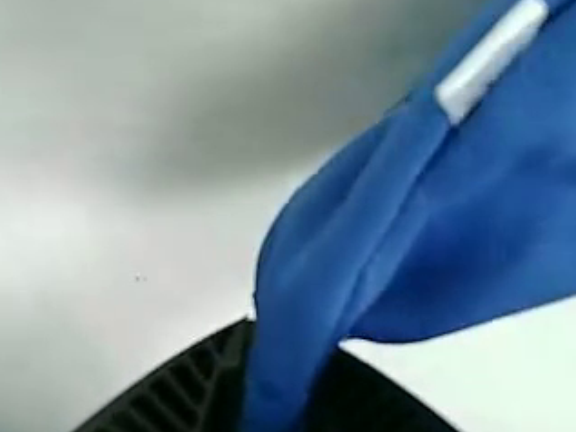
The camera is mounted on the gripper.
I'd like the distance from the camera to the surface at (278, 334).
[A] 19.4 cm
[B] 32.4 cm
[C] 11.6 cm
[C]
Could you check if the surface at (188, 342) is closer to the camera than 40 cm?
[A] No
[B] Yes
[B]
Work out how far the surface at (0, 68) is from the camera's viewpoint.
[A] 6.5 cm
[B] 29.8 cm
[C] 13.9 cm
[C]
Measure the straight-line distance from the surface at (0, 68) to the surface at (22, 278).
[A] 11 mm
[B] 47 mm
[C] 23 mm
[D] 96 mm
[B]
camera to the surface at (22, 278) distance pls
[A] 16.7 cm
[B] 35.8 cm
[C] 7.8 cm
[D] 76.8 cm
[A]
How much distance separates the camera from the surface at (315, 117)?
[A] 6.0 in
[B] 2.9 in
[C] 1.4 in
[A]
